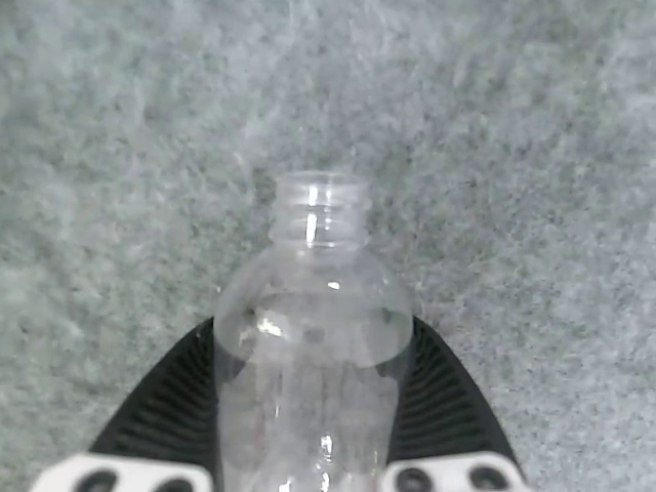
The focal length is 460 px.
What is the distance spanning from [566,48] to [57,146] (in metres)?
0.12

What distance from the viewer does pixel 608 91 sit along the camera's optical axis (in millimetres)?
112

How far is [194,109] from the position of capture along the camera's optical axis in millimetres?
103

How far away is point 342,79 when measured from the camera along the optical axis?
105 millimetres

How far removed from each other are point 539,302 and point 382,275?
0.05 metres

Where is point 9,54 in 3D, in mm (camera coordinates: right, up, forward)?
(-69, 40, 97)

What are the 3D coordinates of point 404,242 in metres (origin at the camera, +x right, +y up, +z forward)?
(0.017, 0.001, 0.118)

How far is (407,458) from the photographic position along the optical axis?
0.08 m

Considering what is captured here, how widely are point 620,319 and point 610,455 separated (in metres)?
0.05

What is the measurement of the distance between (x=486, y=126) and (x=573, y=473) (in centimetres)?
11.4

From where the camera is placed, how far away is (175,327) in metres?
0.12

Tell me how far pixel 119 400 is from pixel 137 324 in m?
0.02

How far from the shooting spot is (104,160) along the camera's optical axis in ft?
0.34

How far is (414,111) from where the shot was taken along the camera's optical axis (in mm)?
108

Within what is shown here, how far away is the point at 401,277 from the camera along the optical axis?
0.391 ft

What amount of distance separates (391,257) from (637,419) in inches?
3.83

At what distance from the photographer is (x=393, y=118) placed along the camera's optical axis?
0.11 m

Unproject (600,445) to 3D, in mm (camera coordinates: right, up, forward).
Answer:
(82, -62, 144)
